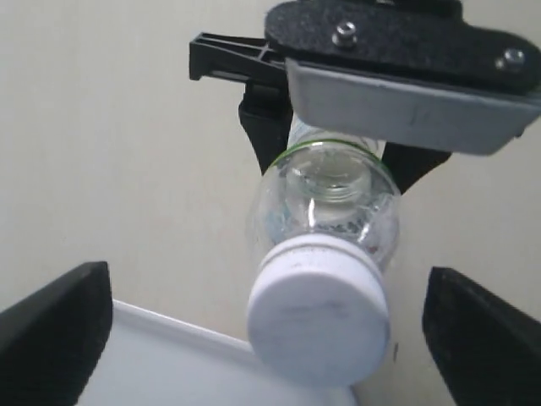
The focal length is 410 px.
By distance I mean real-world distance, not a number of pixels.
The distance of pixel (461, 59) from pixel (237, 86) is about 10.0 in.
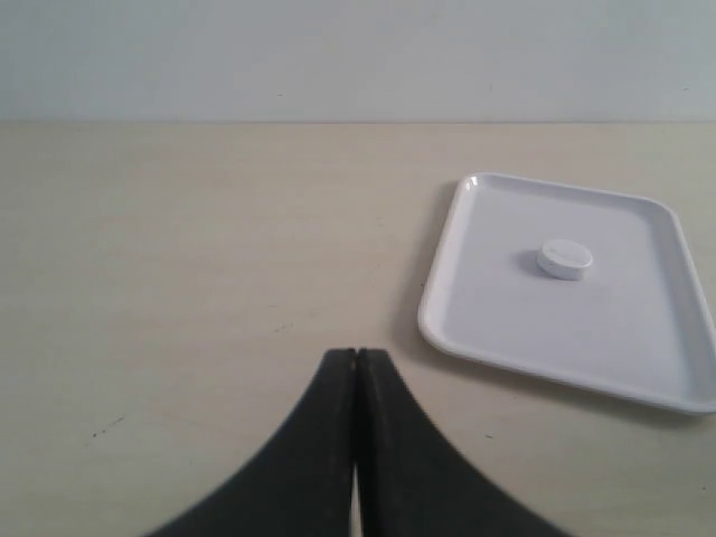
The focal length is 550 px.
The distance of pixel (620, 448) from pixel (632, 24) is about 20.7 in.
